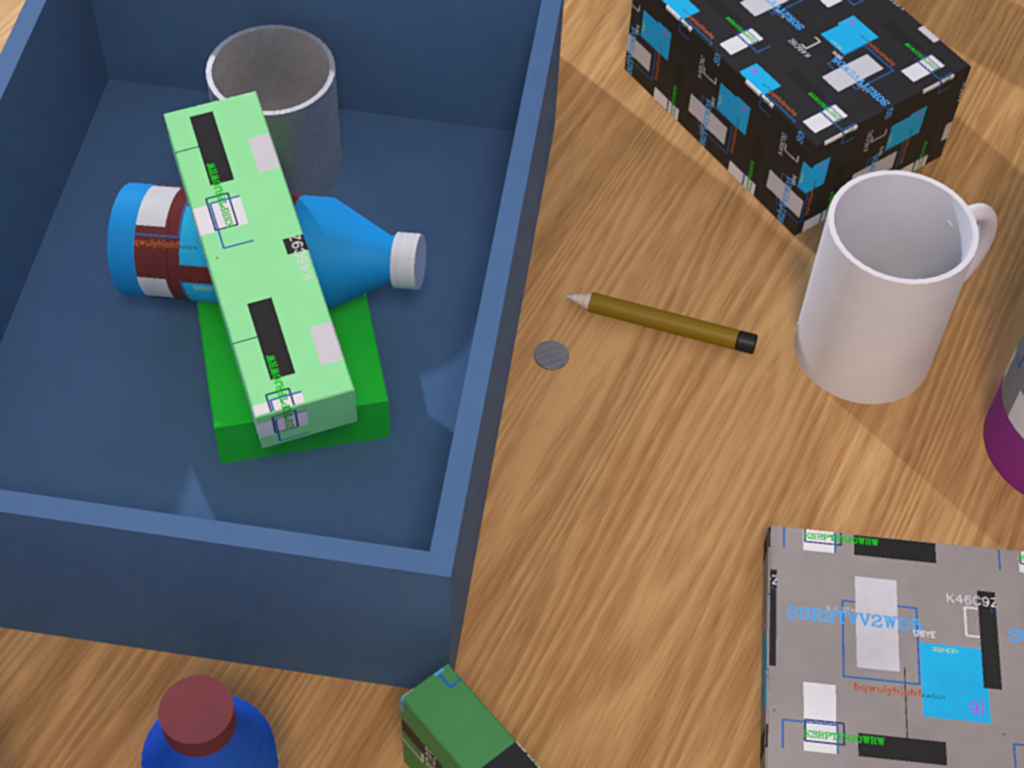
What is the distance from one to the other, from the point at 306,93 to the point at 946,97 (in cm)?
39.0

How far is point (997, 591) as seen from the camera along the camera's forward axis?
0.87m

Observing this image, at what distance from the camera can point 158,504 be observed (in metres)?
0.90

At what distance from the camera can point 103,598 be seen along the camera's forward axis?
816 mm

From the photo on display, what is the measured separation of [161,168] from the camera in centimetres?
104.3

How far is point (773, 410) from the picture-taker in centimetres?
95.4

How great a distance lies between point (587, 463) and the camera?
3.050 ft

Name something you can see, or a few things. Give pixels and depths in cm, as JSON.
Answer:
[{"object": "box", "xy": [799, 91], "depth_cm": 99.2}, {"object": "mug", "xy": [873, 312], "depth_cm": 89.5}]

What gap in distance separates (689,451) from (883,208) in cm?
17.3

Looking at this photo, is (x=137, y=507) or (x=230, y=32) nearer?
(x=137, y=507)

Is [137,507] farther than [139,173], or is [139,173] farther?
[139,173]

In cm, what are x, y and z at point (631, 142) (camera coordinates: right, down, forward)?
(7.6, -15.4, 107.3)

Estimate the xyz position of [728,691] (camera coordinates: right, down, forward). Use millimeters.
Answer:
(109, 155, 852)

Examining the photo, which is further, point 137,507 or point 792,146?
point 792,146

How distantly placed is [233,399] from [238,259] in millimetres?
96

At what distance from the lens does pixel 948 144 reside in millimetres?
1081

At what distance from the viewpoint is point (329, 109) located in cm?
98.9

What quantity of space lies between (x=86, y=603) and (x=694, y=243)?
42.3 centimetres
